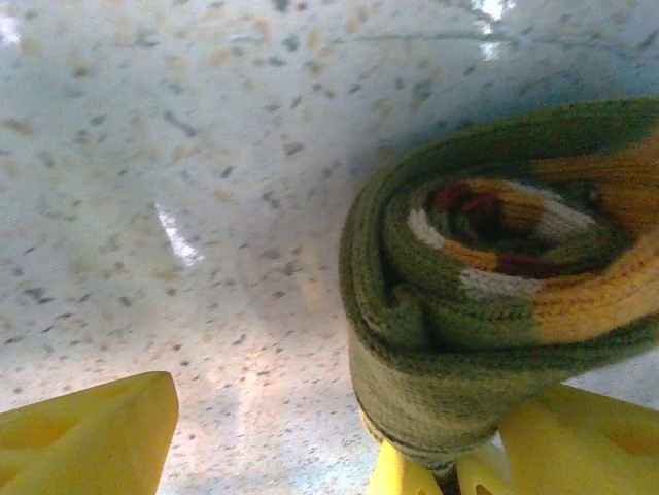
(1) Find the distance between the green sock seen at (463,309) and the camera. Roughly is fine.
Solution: ~6 centimetres
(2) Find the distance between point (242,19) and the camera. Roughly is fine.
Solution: ~6 centimetres
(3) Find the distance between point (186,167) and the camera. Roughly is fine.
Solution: ~8 centimetres
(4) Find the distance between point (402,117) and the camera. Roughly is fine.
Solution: ~8 centimetres
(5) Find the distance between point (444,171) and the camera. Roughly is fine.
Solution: ~8 centimetres
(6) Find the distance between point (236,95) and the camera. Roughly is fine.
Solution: ~7 centimetres
